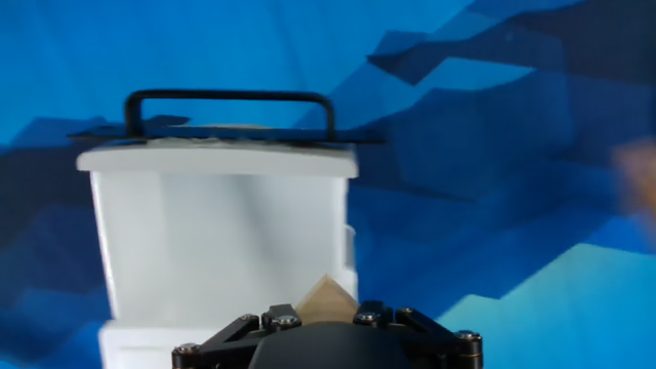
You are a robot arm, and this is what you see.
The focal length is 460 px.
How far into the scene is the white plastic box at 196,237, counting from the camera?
382 mm.
